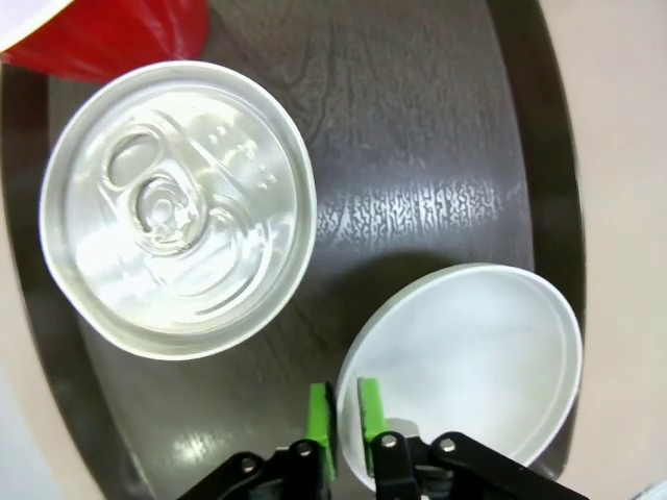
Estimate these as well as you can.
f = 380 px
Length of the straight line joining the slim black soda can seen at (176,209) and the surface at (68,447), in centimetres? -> It's about 15.2 centimetres.
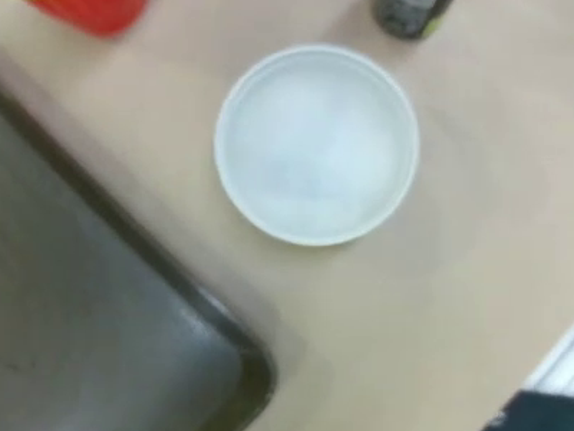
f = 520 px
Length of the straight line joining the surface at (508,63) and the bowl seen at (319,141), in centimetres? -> It's about 16.8 centimetres.
